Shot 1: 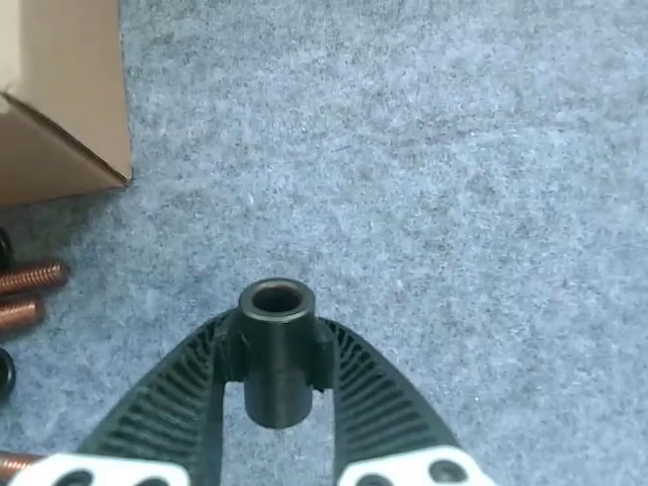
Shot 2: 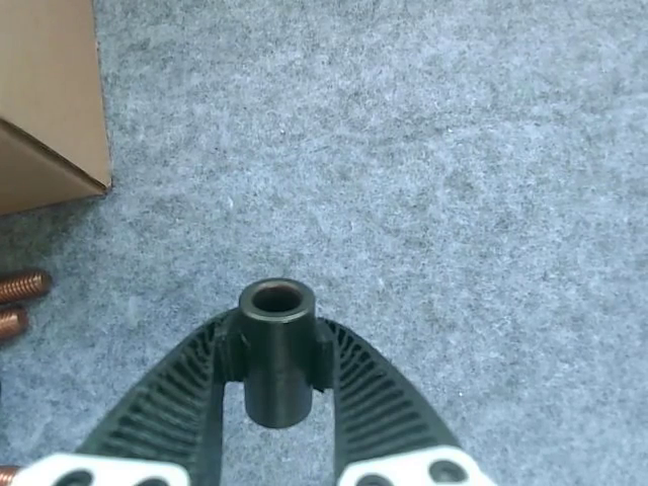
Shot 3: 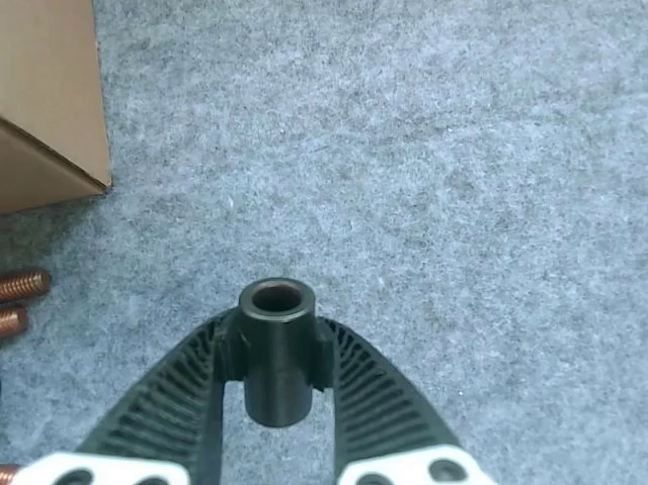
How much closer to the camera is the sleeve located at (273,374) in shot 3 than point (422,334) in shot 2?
5.3 cm
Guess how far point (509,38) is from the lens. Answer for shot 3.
18.8 cm
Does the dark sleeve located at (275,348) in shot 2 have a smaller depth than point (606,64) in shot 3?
yes
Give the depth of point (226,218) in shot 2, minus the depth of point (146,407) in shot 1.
8.9 cm
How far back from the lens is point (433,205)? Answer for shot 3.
17.5 cm
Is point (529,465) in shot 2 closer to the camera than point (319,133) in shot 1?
yes
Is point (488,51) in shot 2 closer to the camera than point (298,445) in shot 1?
no
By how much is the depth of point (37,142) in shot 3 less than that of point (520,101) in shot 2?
4.3 cm
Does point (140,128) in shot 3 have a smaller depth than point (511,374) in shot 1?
no
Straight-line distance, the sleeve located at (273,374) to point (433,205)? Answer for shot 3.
9.5 cm
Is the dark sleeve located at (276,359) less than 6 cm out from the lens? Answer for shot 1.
no
